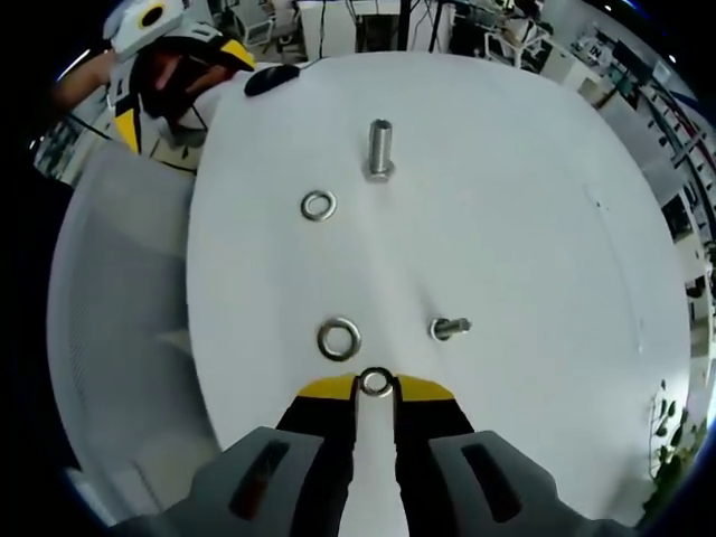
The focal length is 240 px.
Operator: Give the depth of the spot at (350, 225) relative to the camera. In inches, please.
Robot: about 8.5 inches
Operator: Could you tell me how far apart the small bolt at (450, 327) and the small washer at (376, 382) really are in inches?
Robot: about 2.5 inches
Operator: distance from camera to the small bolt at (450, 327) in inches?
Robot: about 6.1 inches
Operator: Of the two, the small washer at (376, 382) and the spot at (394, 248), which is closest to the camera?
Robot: the small washer at (376, 382)
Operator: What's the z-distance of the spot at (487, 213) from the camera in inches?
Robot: about 8.7 inches
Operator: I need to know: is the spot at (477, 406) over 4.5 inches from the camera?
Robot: yes
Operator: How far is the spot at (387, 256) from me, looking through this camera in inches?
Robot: about 8.1 inches
